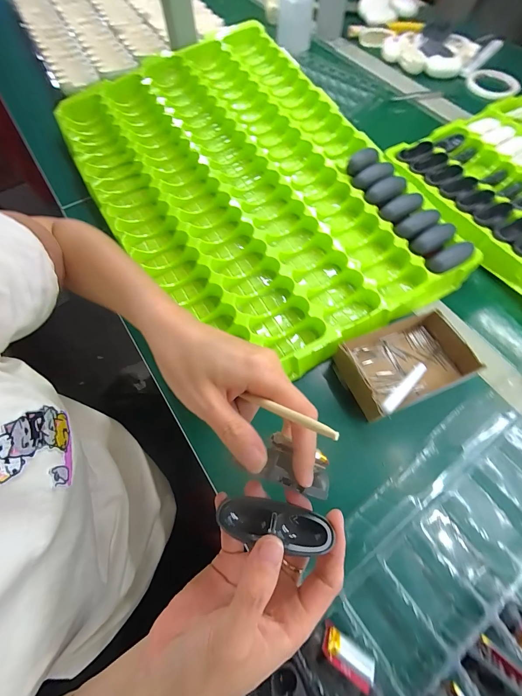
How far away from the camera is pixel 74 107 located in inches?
18.87

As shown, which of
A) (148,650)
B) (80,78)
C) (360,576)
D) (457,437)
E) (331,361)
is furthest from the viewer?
(80,78)

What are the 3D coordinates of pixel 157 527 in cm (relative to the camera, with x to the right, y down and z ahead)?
(-12.7, 22.1, 36.2)

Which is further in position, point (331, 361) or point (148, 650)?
point (331, 361)

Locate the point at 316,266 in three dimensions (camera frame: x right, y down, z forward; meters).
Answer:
(0.070, -0.103, 0.372)

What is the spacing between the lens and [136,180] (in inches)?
17.08

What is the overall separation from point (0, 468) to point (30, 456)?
0.019m

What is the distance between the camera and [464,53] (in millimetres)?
587

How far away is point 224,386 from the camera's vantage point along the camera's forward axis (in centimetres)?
17.3

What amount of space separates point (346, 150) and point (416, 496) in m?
0.469

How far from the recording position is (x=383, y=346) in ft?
1.104

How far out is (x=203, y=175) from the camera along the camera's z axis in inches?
16.64

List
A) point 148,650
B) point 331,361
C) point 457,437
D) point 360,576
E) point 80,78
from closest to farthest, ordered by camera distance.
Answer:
point 148,650 < point 360,576 < point 457,437 < point 331,361 < point 80,78

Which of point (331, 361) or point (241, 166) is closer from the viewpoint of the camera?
point (331, 361)

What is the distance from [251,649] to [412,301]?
32.9 cm

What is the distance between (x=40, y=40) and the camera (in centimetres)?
58.8

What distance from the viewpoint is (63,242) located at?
26.1 cm

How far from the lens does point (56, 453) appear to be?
0.212 meters

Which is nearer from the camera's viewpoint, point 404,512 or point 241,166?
point 404,512

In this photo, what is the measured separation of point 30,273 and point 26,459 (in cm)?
13.1

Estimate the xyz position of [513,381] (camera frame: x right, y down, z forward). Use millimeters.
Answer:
(272, 36, 317)

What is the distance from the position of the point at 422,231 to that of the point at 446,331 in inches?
5.23

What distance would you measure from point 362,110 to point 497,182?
0.269m
